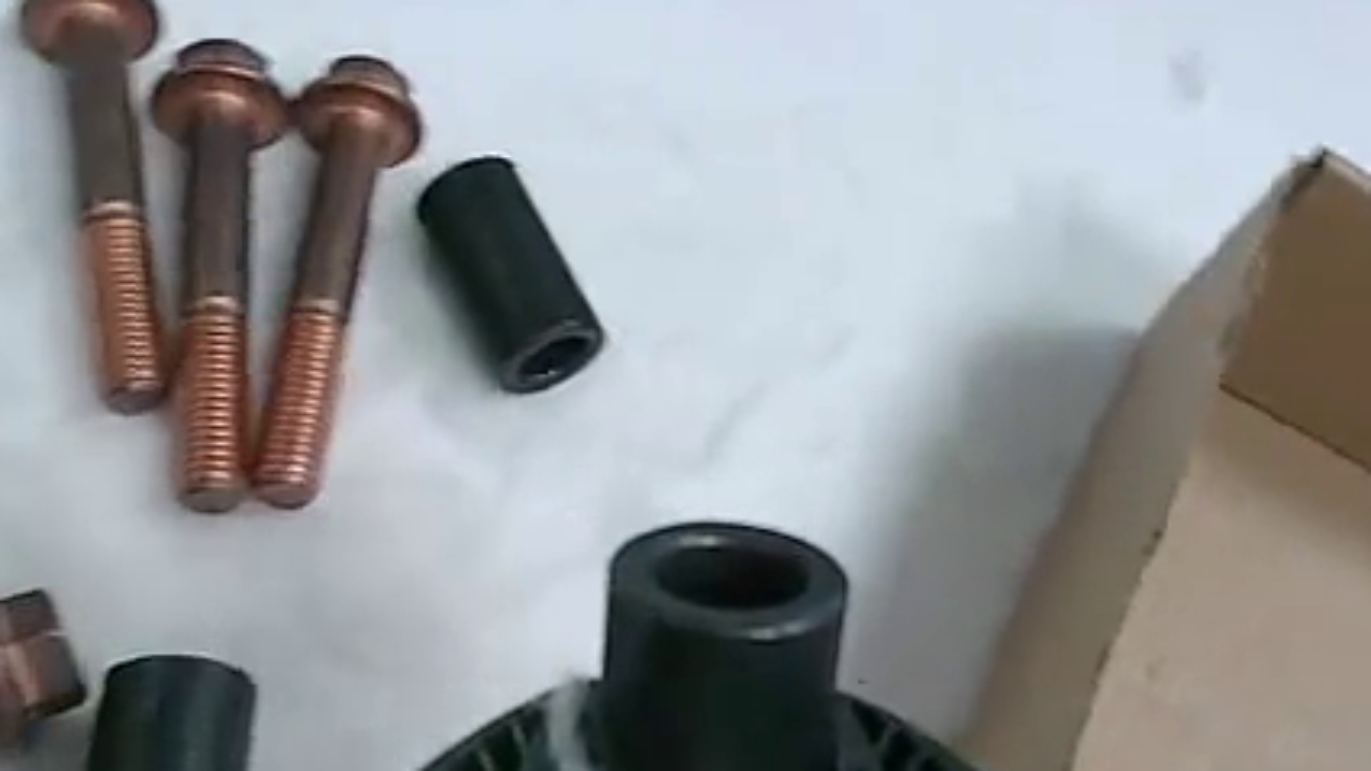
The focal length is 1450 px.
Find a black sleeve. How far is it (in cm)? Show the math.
Location: (717, 724)
Edge pixels: (551, 752), (834, 768)
Span in the image = √((834 − 551)² + (768 − 752)²) = 283 px
Real span ≈ 2.4 cm
Depth = focal length × real span / span in the image = 1450 × 2.4 / 283 = 12.3 cm
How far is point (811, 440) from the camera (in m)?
0.255
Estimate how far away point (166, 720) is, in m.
0.181
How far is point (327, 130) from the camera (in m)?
0.242
